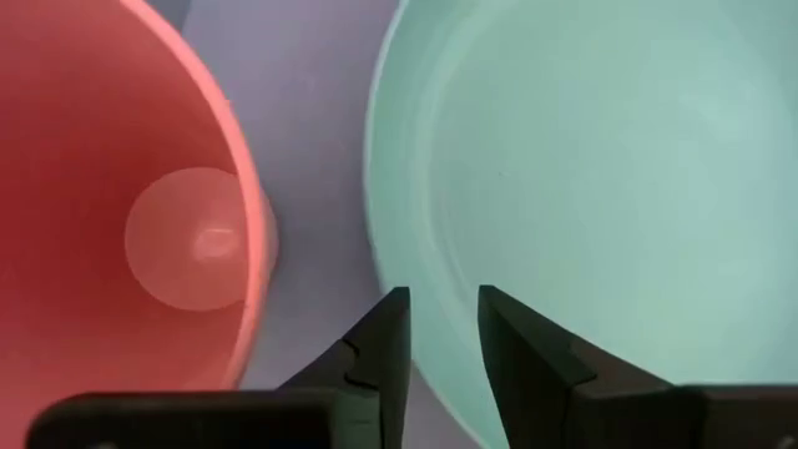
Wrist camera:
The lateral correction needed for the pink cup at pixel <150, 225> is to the left.
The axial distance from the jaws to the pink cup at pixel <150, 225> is 4.1 cm.
